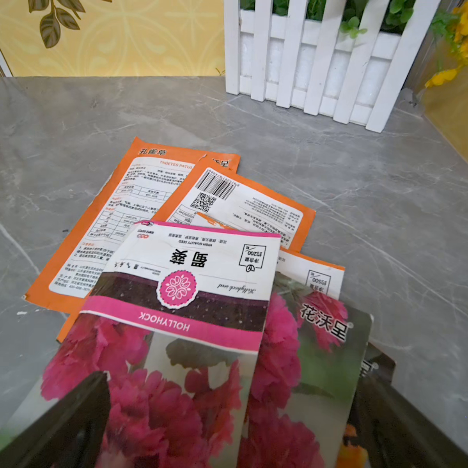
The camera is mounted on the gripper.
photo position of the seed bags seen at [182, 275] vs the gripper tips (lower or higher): Higher
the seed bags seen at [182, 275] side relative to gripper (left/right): Left
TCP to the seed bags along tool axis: 7 centimetres
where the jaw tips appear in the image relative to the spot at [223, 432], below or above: Above
